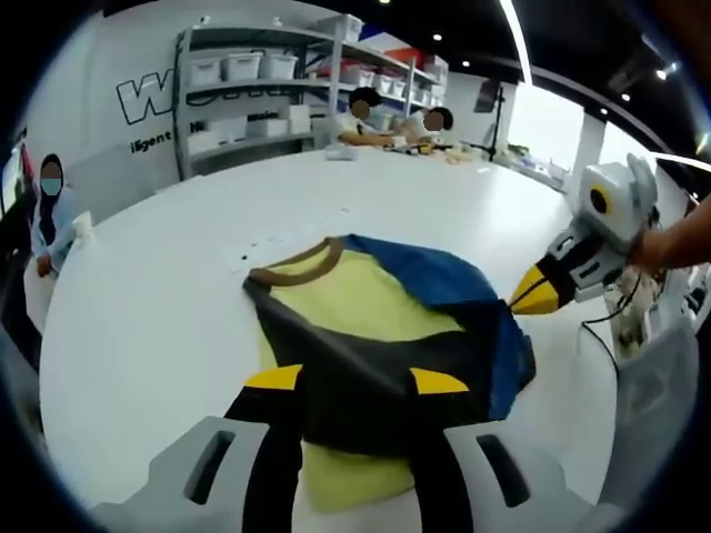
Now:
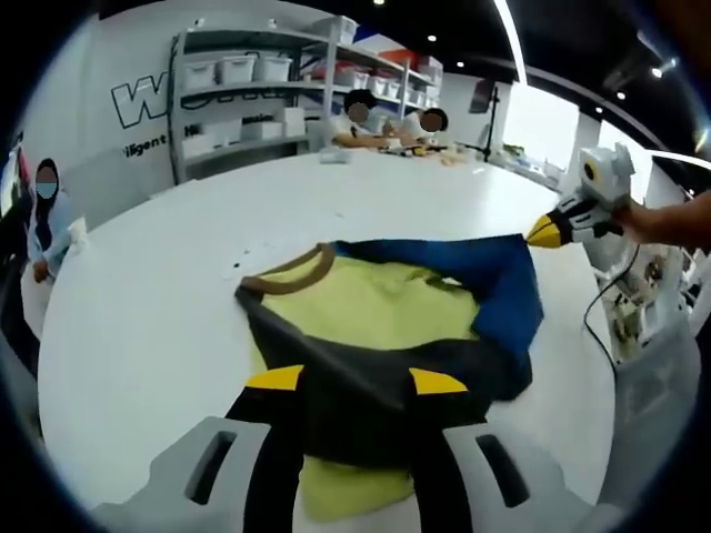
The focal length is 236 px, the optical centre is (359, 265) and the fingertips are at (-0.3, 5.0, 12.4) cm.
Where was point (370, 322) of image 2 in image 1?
[376, 314]
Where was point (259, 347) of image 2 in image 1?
[267, 336]
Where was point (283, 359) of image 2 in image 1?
[292, 348]
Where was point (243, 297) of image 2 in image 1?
[252, 288]
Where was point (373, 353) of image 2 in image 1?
[380, 345]
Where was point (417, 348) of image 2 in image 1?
[424, 339]
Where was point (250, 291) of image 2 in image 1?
[258, 283]
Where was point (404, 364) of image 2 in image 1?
[409, 359]
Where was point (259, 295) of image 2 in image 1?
[267, 287]
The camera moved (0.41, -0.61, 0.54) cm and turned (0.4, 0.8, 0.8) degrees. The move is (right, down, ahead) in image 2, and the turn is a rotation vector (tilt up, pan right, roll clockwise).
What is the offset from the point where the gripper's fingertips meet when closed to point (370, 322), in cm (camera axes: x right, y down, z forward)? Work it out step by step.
Match in image 1: (376, 314)
Lens distortion: small
With the camera's turn undone = (376, 314) rotated by (-0.4, -0.8, -0.8) degrees = (373, 315)
Shift in y = 315 − 322 = -7 px, too small to triangulate
Depth ≈ 24.9 cm
Right of the camera = (x − centre x) × depth / focal length = (370 − 359) × 24.9 / 236 = 1.2 cm
Down from the camera = (y − centre y) × depth / focal length = (322 − 265) × 24.9 / 236 = 6.0 cm
Offset = (right, down, depth) − fingertips = (1.2, 6.0, 24.9) − (-0.3, 5.0, 12.4) = (1.5, 1.0, 12.5) cm
Between the fingers? no
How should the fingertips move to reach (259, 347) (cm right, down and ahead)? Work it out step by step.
Match in image 1: (267, 336)
Lens distortion: too large to triangulate
Depth ≈ 20.4 cm
Right of the camera ≈ -9.7 cm
Down from the camera ≈ 7.8 cm
Offset = (right, down, depth) − fingertips = (-9.7, 7.8, 20.4) − (-0.3, 5.0, 12.4) = (-9.4, 2.8, 8.0) cm
Between the fingers? no
